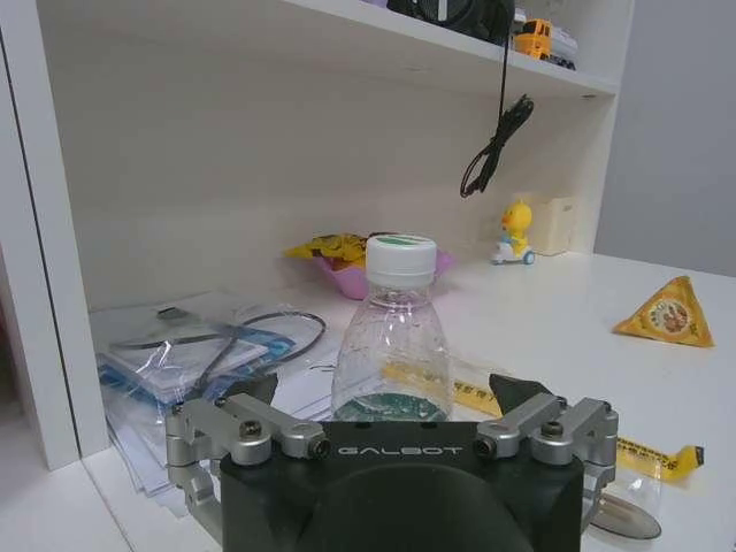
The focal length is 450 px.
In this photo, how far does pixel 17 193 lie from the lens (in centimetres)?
25.4

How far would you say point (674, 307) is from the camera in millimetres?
521

